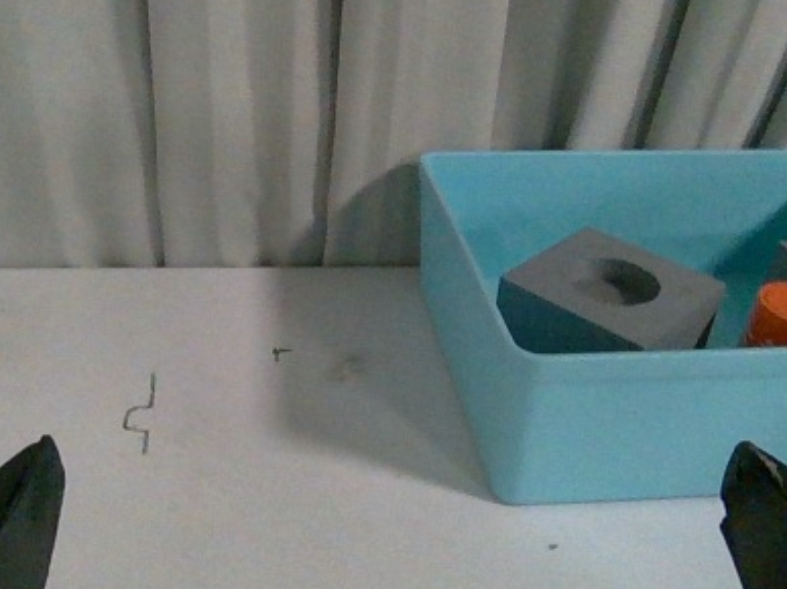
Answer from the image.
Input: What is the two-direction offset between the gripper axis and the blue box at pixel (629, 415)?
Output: right: 5.7 inches, then down: 7.0 inches
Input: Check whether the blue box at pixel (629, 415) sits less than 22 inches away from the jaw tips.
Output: yes
